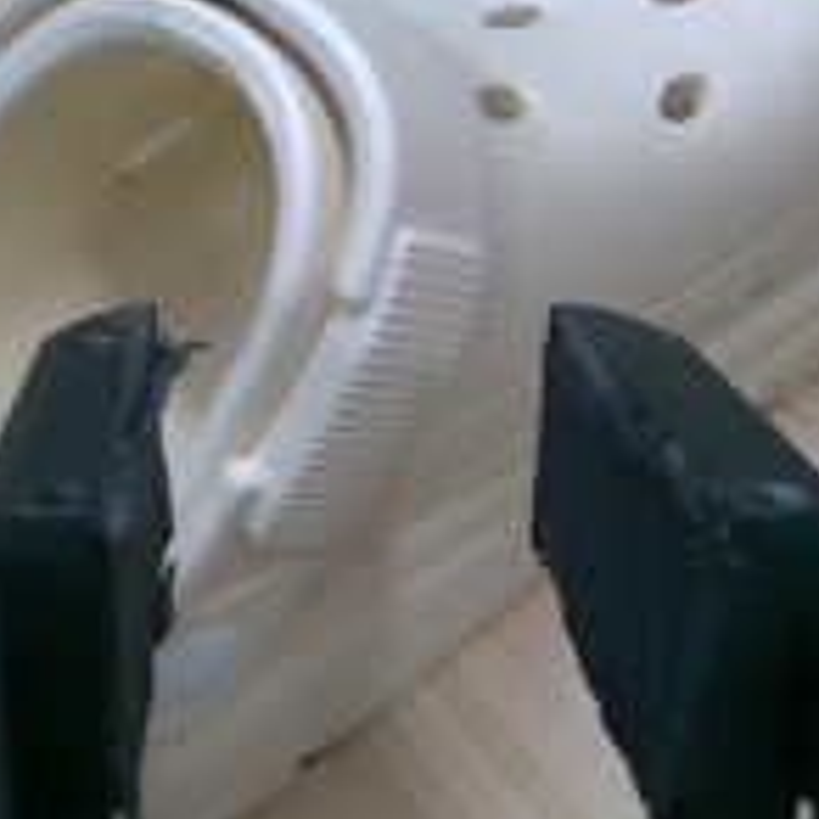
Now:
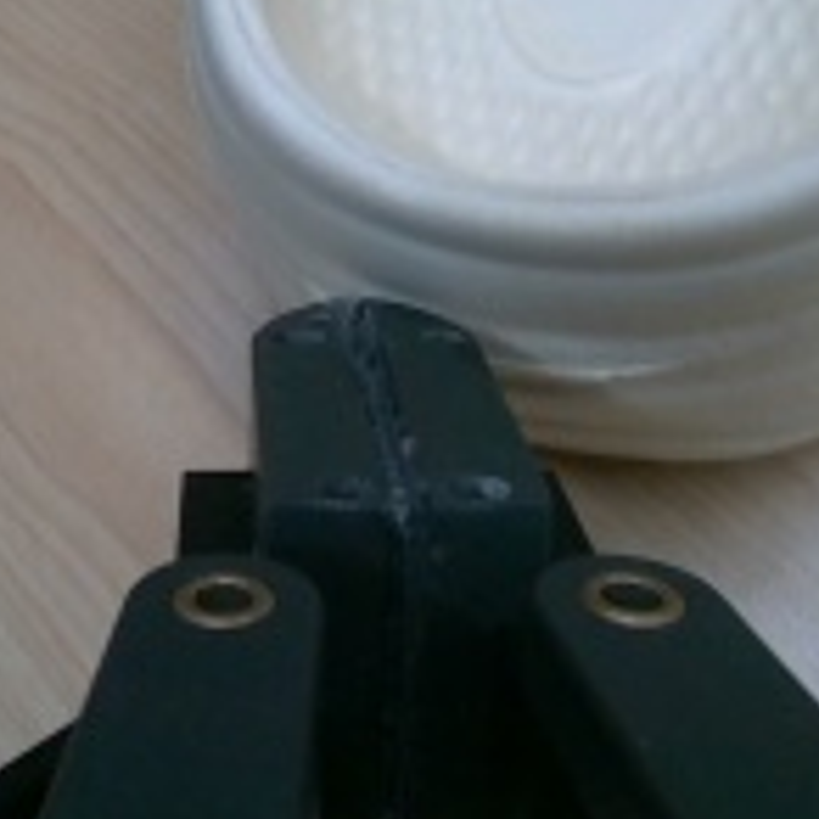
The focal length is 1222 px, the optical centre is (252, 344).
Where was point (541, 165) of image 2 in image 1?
hidden
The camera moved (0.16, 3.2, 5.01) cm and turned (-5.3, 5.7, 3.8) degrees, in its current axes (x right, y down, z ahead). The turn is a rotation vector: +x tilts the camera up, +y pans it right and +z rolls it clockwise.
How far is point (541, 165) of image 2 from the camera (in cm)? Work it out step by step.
Match in image 1: hidden, so can't triangulate
Estimated depth ≈ 9.7 cm
